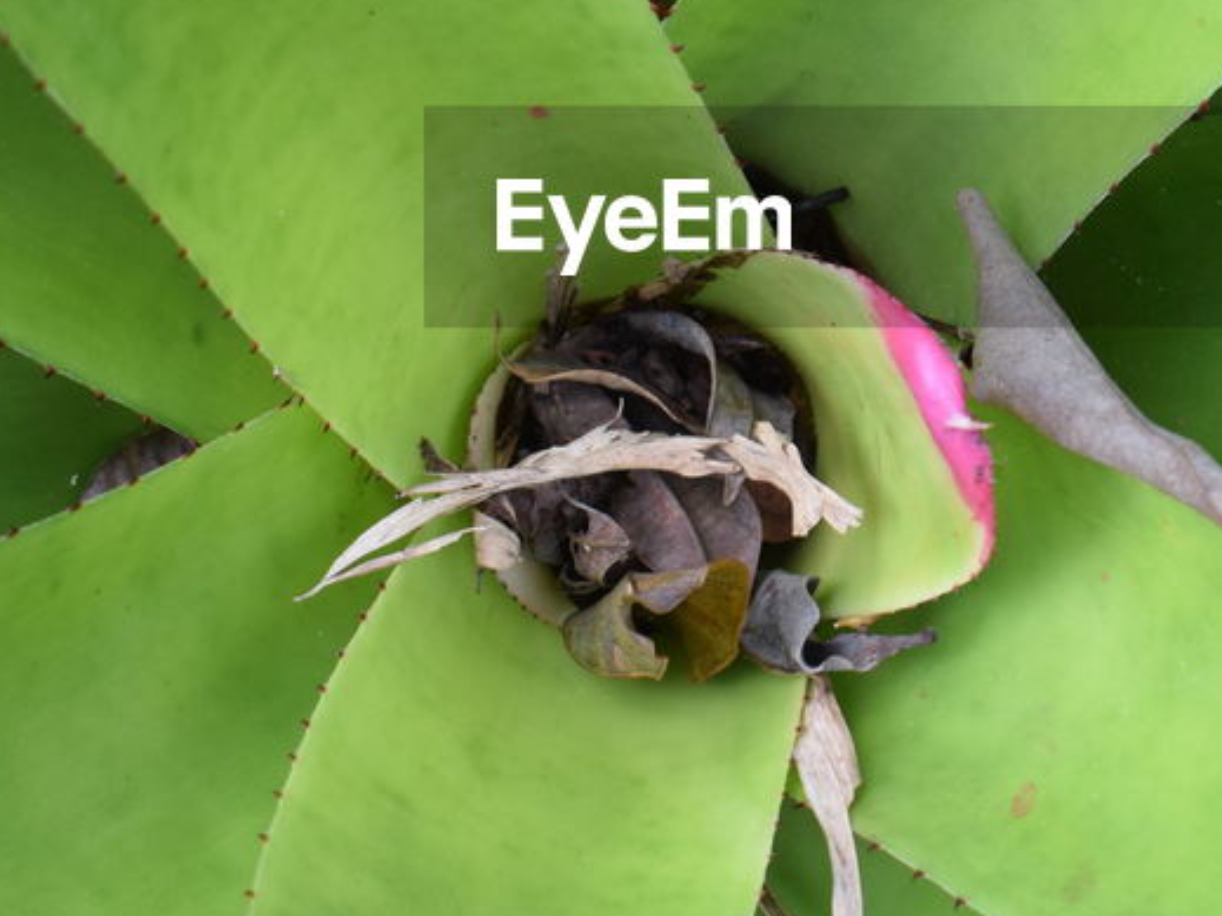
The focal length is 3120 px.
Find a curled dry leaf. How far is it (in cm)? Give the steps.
Position in the image: (592, 465)
Endpoints: (302, 596), (801, 458)
Span in pixels = sqrt((801 - 302)**2 + (596 - 458)**2) = 518 px
True span ~ 8.9 cm
Distance from the camera = focal length * true span / span in pixels = 3120 * 8.9 / 518 = 53.6 cm
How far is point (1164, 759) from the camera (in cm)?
54.6
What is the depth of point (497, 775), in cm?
54.8
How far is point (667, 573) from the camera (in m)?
0.549
